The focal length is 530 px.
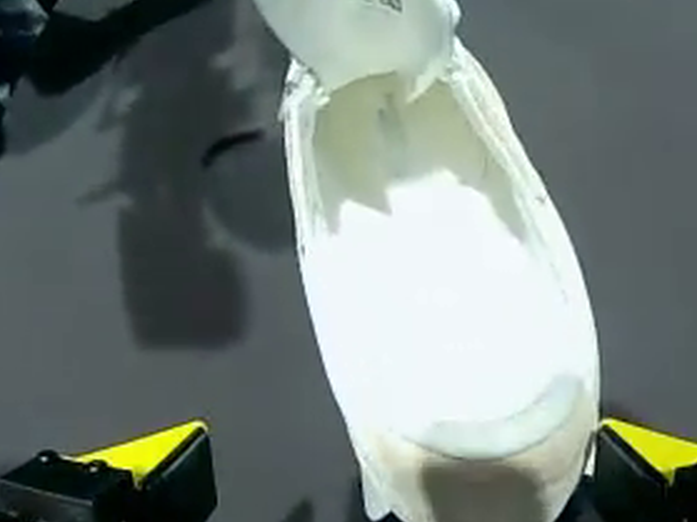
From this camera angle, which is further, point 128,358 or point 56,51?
point 56,51

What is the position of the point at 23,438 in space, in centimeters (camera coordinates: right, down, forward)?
(-19.0, 10.2, 25.3)

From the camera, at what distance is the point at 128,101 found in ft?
1.237

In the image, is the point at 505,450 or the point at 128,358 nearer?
the point at 505,450

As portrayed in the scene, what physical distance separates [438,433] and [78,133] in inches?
15.17

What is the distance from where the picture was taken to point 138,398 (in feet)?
0.819

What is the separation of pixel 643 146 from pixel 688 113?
45 millimetres

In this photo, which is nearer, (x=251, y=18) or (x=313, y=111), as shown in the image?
(x=313, y=111)

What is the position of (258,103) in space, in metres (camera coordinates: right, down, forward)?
(-0.061, -0.103, 0.336)

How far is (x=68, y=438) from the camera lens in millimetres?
247

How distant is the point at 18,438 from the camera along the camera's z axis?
0.254 meters

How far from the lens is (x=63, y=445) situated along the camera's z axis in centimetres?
24.5

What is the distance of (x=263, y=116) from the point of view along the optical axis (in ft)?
1.075

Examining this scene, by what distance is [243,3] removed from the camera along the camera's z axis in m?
0.412

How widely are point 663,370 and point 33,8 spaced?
58.74 inches

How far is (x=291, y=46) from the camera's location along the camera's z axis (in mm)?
166

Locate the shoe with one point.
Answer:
[428, 221]

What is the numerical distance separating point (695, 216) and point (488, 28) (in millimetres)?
188
